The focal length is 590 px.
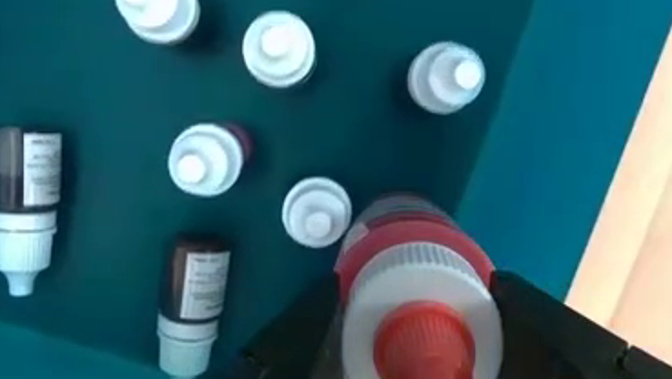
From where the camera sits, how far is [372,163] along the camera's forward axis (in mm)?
187

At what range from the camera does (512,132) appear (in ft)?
0.601

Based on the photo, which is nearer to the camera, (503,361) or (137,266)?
(503,361)

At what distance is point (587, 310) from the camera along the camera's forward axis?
20.0 centimetres

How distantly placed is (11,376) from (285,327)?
0.147 m

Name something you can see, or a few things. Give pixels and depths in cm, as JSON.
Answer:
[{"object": "red-capped food coloring bottle", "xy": [407, 303], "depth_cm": 9.2}]

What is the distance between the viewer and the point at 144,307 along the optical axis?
7.45 inches

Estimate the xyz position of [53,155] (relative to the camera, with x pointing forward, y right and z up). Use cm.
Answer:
(17.0, -7.9, 0.9)

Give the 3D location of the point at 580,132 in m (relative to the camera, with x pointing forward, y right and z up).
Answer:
(0.177, 0.075, 0.017)

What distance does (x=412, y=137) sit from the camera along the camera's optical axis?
0.186m

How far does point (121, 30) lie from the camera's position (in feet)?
0.586

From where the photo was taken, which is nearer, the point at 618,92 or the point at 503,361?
the point at 503,361

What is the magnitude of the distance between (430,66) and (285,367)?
0.099 meters

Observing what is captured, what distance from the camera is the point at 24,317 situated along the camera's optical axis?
0.619ft

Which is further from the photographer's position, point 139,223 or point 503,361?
point 139,223

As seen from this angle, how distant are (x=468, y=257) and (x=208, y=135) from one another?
0.251 ft

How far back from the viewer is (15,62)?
178 mm
